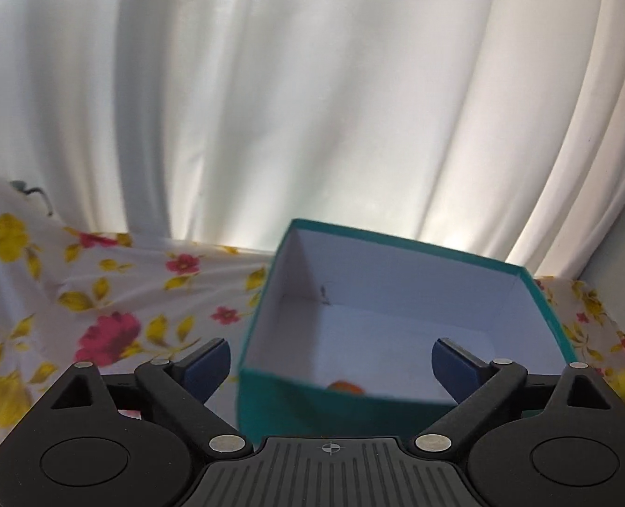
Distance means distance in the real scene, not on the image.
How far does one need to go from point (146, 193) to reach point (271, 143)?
17.6 cm

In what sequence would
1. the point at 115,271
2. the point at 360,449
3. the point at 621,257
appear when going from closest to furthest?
the point at 360,449
the point at 115,271
the point at 621,257

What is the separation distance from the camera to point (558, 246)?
1.754 ft

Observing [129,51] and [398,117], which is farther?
[398,117]

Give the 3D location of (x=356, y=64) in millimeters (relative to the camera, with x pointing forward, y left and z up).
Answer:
(350, -47, 213)

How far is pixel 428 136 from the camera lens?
406 millimetres

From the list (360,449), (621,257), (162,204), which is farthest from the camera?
(621,257)

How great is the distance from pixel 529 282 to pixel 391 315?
0.176 m

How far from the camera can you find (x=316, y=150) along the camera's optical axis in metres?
0.414

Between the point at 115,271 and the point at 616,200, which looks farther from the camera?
the point at 616,200

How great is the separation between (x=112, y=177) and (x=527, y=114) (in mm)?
569

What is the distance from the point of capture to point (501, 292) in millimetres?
383

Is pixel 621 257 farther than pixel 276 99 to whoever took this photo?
Yes

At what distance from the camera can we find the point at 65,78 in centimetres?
33.0

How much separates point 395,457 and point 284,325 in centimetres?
33.4

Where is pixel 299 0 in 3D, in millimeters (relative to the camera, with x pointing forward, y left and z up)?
(297, 17, 265)

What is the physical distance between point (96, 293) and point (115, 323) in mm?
42

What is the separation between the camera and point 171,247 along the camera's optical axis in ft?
1.492

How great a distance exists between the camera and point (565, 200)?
452 mm

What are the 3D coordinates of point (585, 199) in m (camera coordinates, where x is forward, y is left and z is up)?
(0.472, -0.480, 0.099)

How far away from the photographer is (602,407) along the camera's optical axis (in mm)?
60

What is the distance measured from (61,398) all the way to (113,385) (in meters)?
0.017

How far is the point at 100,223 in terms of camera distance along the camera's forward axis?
47.5 cm
